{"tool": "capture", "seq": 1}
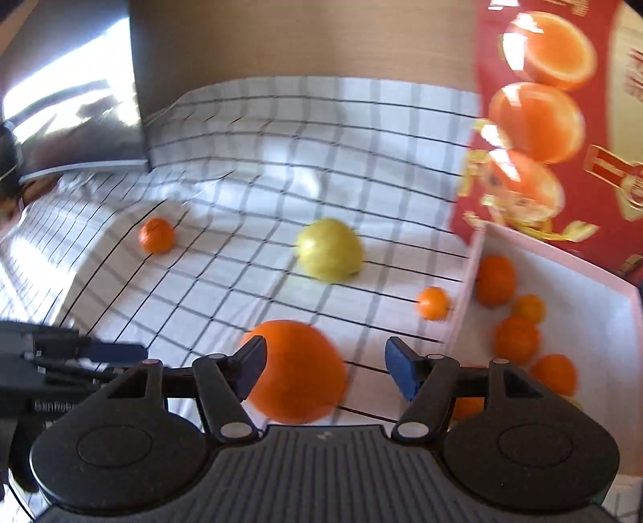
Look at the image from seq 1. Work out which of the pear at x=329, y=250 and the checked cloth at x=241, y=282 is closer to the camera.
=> The pear.
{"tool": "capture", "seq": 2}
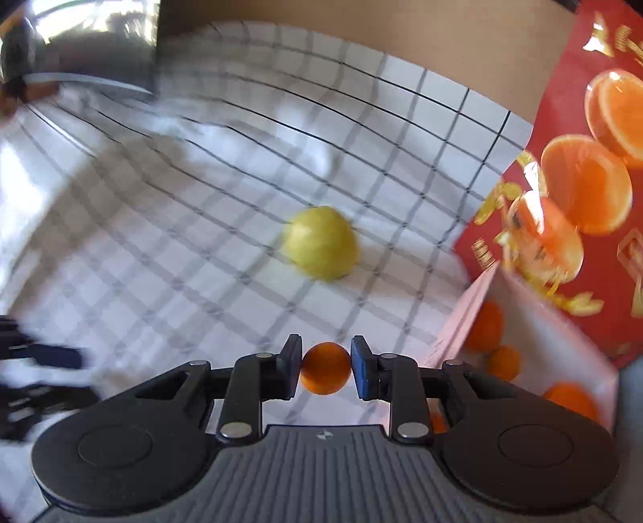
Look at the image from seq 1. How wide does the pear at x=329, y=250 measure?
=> Approximately 6.3 centimetres.
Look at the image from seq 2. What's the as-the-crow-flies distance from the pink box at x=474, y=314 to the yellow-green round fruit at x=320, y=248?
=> Approximately 12.7 centimetres.
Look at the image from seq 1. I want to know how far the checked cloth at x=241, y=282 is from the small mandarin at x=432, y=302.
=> Approximately 18.8 centimetres.
